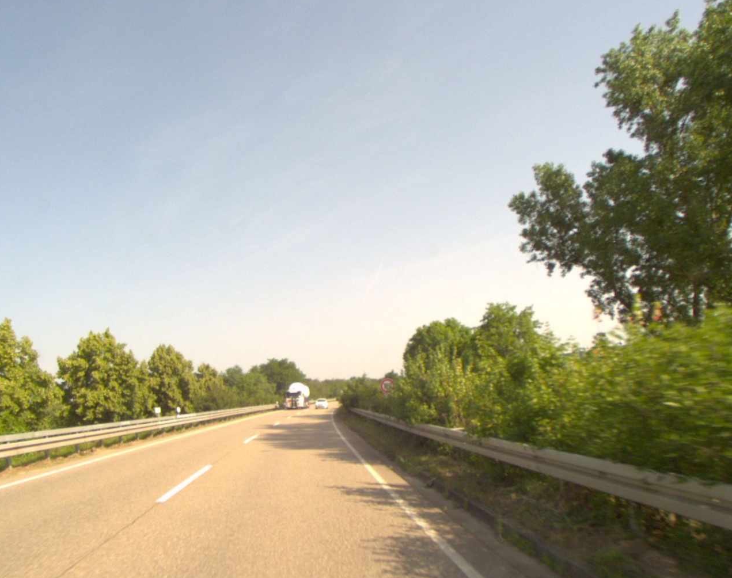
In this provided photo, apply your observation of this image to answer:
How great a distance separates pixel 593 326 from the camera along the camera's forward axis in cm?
615

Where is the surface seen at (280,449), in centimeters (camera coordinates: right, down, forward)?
(-286, 518, 1625)

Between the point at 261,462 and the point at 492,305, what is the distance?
164ft

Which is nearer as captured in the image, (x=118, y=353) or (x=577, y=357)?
(x=577, y=357)

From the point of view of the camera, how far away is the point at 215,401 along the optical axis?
156 feet

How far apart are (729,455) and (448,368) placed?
8315mm

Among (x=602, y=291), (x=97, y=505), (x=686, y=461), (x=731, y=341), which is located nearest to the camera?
(x=686, y=461)

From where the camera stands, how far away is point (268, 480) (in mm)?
10110

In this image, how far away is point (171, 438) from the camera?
22.2 metres

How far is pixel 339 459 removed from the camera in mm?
13475

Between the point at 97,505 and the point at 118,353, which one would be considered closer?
the point at 97,505

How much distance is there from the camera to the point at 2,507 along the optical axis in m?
7.43

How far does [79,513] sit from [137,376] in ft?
127

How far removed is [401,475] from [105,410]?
35.4 meters

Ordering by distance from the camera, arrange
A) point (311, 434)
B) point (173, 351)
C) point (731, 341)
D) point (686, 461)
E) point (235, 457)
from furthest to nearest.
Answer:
1. point (173, 351)
2. point (311, 434)
3. point (235, 457)
4. point (731, 341)
5. point (686, 461)

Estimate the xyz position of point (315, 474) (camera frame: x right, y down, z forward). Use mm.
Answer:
(-1139, 4009, 10884)

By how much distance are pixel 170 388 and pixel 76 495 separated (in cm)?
4922

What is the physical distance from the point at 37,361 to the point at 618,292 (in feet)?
124

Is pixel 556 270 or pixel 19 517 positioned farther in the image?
pixel 556 270

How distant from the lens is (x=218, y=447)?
1724 centimetres

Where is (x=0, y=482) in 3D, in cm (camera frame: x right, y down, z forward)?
(-874, 447, 1078)

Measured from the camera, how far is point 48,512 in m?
7.09

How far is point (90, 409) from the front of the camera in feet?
125
